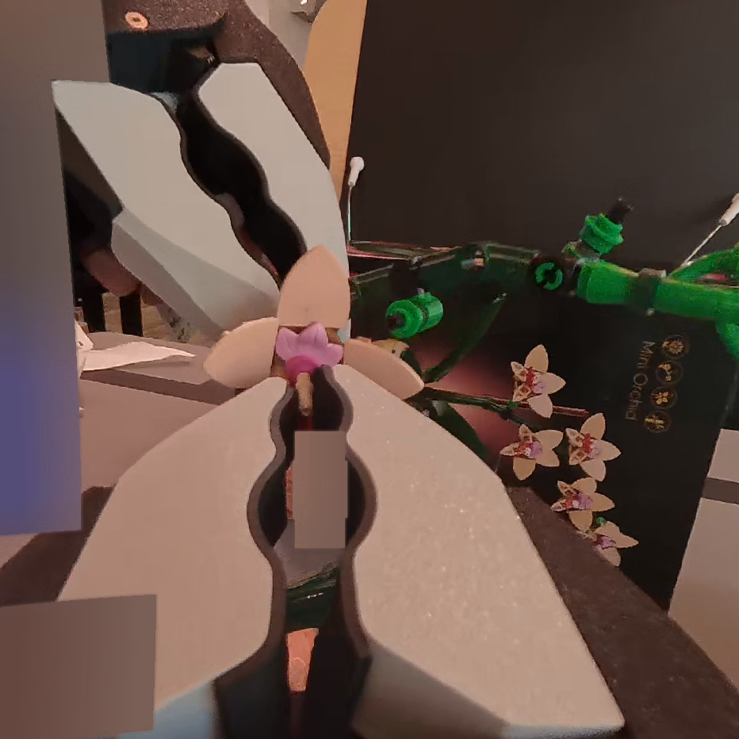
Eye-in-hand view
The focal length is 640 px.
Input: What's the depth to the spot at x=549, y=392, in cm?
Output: 36.4 cm
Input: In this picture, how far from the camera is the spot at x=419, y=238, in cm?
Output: 49.2 cm
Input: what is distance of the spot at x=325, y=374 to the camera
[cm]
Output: 12.3 cm
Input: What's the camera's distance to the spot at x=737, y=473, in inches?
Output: 23.2 in
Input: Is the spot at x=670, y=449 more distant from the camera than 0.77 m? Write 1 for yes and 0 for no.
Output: 0
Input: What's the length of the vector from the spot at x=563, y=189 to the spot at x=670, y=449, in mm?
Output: 199 mm
